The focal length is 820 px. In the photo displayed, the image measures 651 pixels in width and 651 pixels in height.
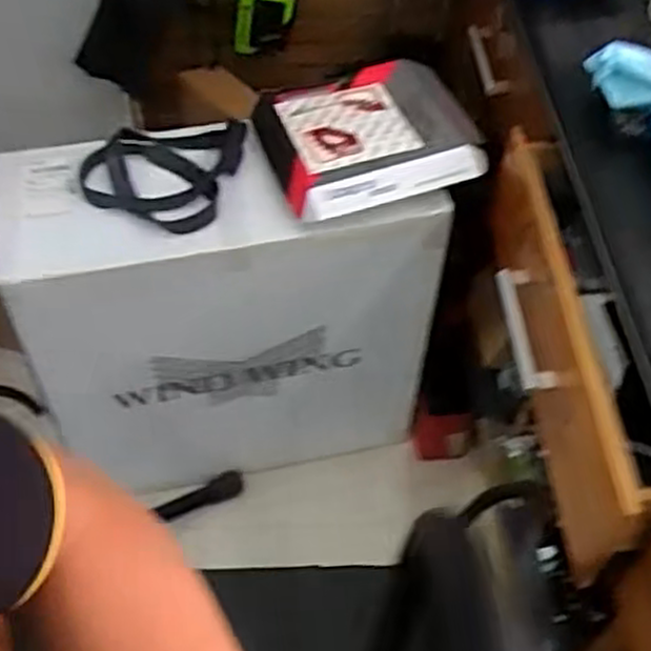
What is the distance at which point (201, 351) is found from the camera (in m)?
1.35

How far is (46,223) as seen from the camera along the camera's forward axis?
1.17 metres

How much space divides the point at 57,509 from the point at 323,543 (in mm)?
1310

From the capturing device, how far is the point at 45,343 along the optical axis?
1.24 metres

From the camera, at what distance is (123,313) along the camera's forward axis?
1.24 m

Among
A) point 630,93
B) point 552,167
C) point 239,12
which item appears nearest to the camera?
point 630,93

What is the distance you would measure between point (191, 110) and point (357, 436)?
723 millimetres

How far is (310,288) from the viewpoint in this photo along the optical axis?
1286mm

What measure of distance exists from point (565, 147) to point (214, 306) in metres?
0.56

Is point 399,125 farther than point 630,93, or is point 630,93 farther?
point 399,125

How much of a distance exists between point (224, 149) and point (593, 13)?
603 mm

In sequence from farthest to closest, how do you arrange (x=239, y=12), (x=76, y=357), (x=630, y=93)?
1. (x=239, y=12)
2. (x=76, y=357)
3. (x=630, y=93)

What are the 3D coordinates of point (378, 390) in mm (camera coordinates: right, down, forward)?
(97, 121, 1531)

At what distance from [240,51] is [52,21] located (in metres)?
0.37

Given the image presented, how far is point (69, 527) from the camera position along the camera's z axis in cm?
35.9

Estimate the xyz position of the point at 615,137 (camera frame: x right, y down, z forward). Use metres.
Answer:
(0.362, -0.235, 1.033)

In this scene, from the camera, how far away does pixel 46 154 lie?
4.106ft

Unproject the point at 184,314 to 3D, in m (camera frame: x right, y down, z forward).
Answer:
(-0.221, -0.016, 1.272)

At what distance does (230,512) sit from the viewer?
1654 mm

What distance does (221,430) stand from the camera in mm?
1522

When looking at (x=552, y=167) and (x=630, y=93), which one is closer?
(x=630, y=93)

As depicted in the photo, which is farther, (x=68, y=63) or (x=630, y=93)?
(x=68, y=63)

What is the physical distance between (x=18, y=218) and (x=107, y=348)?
0.25 meters
